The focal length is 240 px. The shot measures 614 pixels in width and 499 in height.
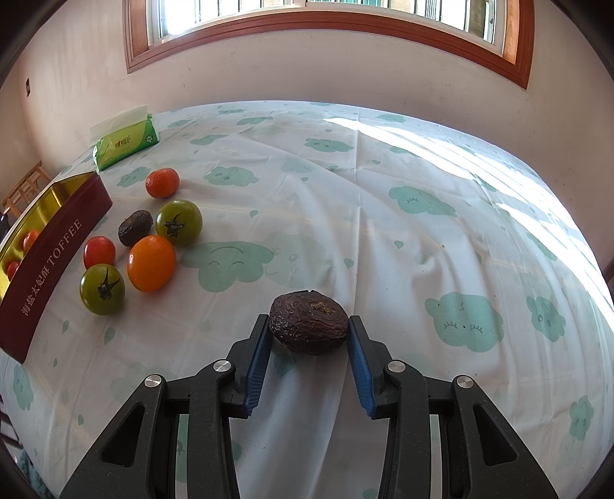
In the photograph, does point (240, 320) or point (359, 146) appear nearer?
point (240, 320)

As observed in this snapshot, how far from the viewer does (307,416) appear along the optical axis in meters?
0.096

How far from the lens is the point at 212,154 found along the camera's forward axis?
27.2 cm

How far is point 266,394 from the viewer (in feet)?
0.340

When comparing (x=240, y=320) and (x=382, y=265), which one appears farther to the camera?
(x=382, y=265)

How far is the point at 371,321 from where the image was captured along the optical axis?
130mm

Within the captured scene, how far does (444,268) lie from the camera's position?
155mm

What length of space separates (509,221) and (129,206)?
0.444m

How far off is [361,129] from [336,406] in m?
0.379

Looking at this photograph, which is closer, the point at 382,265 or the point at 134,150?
the point at 382,265

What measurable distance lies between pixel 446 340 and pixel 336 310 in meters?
0.075

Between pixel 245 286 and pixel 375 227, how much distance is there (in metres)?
0.109

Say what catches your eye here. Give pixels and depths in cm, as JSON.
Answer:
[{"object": "passion fruit", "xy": [308, 326], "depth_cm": 10.3}]

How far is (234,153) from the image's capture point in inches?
10.63

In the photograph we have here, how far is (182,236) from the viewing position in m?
0.150

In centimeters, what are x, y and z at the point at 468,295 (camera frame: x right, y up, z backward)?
(11.5, -2.5, -13.9)

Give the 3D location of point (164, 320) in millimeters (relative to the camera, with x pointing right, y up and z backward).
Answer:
(-91, -38, -127)

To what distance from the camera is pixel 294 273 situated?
152 mm
